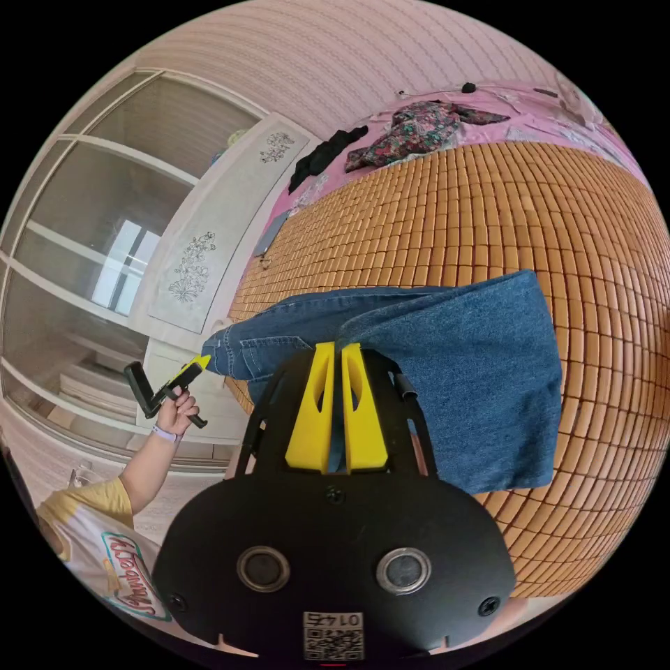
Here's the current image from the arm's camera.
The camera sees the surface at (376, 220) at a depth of 0.401 metres.
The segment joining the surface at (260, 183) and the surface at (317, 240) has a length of 0.946 metres.
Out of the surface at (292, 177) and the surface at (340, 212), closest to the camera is the surface at (340, 212).
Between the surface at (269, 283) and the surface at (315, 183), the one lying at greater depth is the surface at (315, 183).
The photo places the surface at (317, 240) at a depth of 0.550 metres.
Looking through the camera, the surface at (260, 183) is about 0.973 metres away.
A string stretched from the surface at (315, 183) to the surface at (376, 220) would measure 0.704 metres.
